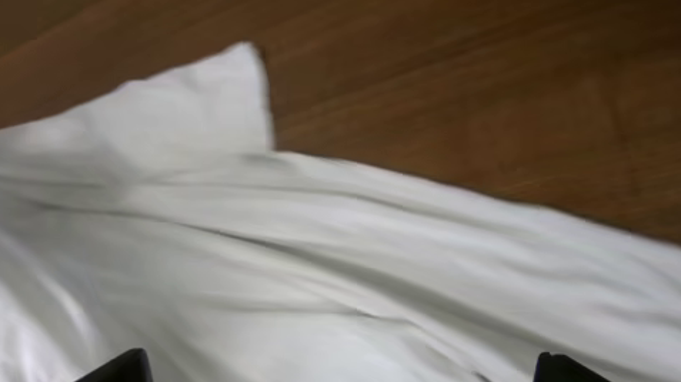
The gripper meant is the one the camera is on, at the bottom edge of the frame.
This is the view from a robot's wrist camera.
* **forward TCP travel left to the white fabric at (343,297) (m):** 0.223
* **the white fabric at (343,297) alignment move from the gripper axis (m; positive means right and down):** [-0.009, 0.142]
